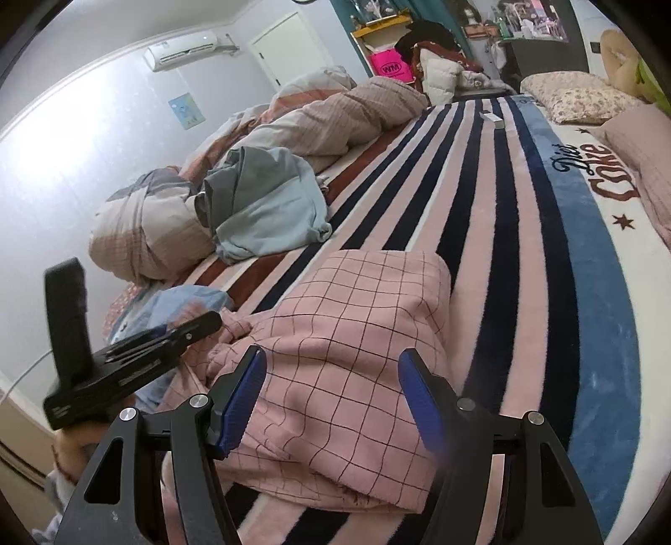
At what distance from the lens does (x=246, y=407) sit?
8.4 centimetres

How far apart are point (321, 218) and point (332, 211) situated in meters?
0.069

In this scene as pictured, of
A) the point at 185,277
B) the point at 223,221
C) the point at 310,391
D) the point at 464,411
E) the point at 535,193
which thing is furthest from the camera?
the point at 185,277

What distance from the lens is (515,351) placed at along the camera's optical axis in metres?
0.157

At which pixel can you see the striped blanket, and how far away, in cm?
[482,218], 27.8 cm

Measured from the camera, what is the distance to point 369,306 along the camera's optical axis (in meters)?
0.155

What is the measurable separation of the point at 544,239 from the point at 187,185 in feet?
2.402

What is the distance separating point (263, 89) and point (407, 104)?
2870 mm

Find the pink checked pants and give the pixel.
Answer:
(357, 369)

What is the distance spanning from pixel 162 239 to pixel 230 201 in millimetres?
210

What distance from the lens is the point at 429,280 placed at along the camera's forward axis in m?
0.176

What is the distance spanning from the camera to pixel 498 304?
0.192m

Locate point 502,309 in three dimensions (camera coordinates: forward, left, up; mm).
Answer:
(187, -150, -21)

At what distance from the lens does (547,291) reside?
172mm

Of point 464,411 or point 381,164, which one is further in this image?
point 381,164

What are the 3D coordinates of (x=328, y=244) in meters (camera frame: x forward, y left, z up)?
(0.391, 0.001, 0.063)

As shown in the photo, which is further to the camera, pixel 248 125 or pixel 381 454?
pixel 248 125

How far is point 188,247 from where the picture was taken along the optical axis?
0.547 m

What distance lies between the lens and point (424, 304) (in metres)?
0.157
